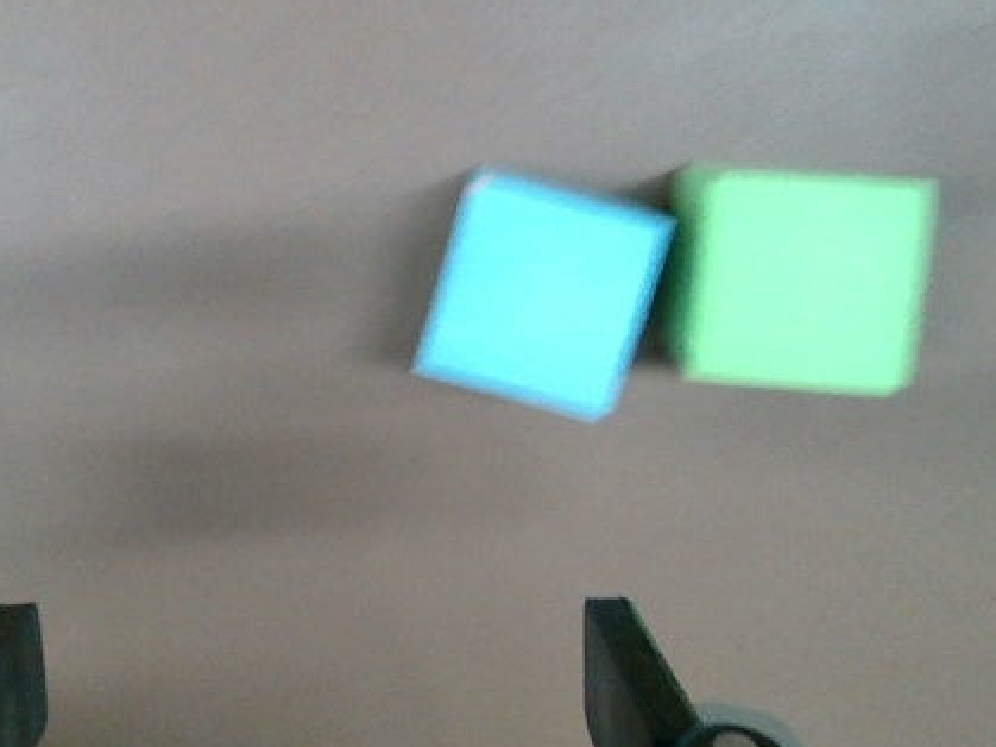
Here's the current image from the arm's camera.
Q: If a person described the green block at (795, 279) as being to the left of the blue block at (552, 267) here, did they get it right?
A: no
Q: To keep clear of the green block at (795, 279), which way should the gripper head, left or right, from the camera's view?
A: left
